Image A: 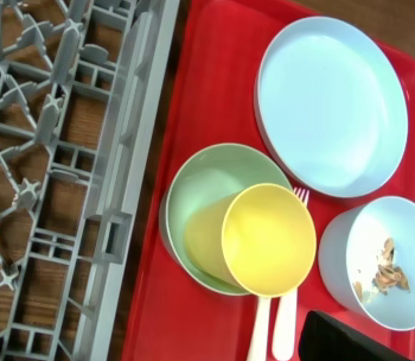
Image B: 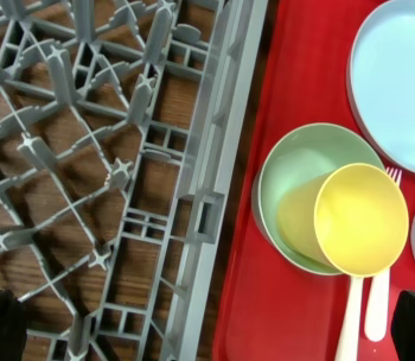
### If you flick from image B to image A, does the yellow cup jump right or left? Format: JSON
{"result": "left"}

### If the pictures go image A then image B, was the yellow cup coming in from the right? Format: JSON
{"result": "no"}

